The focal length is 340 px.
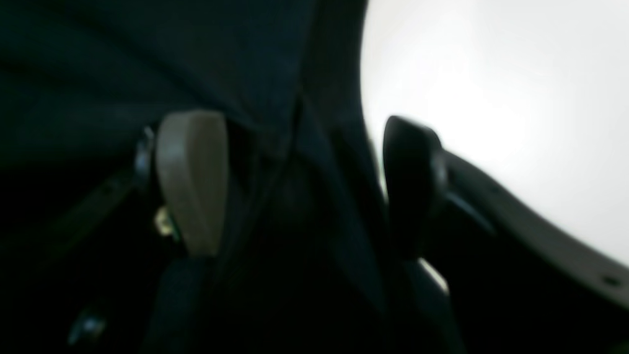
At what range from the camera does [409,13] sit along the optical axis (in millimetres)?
120

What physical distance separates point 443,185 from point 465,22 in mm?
75

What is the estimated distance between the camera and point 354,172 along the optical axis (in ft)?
0.358

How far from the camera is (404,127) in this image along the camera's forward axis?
9.1 centimetres

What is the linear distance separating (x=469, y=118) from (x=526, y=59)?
0.029m

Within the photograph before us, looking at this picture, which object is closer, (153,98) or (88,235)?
(88,235)

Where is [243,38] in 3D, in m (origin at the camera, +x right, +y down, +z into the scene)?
(-0.023, -0.046, 0.110)

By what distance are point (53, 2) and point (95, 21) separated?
1.4cm

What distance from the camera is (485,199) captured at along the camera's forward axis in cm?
7.2

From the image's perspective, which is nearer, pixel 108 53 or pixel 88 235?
pixel 88 235

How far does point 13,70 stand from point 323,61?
0.100 metres

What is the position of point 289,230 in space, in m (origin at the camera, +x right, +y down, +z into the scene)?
(-0.008, 0.017, 0.112)

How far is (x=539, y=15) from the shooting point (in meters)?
0.121

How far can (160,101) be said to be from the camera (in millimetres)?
109

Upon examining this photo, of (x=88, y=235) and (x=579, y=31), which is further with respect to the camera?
(x=579, y=31)

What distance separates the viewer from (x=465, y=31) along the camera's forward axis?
12.1cm

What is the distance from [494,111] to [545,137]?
0.81 inches

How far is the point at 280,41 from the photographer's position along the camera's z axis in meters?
0.109

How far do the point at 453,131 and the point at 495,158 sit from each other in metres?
0.018

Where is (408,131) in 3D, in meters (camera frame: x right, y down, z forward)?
(0.025, -0.012, 0.090)

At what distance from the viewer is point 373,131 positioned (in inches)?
4.34
